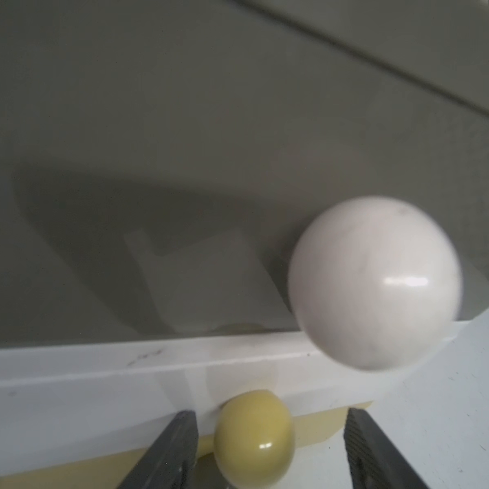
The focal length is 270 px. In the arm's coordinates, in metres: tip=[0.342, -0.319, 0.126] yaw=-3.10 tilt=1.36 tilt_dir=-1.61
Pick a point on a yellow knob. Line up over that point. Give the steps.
Yellow knob: at (254, 439)
Spot straight below the gripper: (258, 416)
Offset right in the image: about 0.000 m
Offset up in the image: about -0.006 m
Image right, in the arm's axes = (cos(yaw), sin(yaw)) = (cos(-3.10), sin(-3.10)) = (-0.999, -0.042)
Image up, in the arm's axes = (-sin(yaw), cos(yaw)) = (0.042, -0.999)
Move = offset right * image right + offset up * image up = 0.000 * (-0.999, -0.042) + (-0.006) * (0.042, -0.999) = (0.000, 0.006) m
Target = tip + move = (0.342, -0.319) + (0.000, 0.006) = (0.342, -0.313) m
Distance to move = sqrt(0.000^2 + 0.006^2) = 0.006 m
Lined up already (within 0.02 m)? 0.006 < 0.02, so yes
